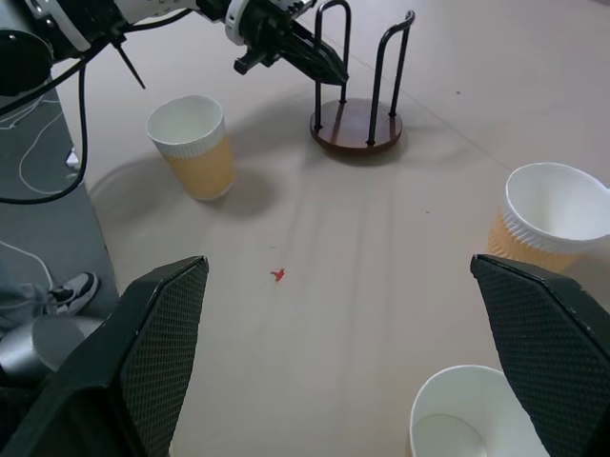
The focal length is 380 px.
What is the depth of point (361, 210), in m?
0.37
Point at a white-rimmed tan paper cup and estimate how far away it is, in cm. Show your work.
Pixel: (187, 130)
Edge pixels: (171, 101), (230, 186)
Span in the image = √((230 - 171)² + (186 - 101)²) = 103 px
Physical span ≈ 10.1 cm
Depth = focal length · physical span / span in the image = 380 · 10.1 / 103 = 37.3 cm
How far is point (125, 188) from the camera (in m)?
0.41
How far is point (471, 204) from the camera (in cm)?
36.4
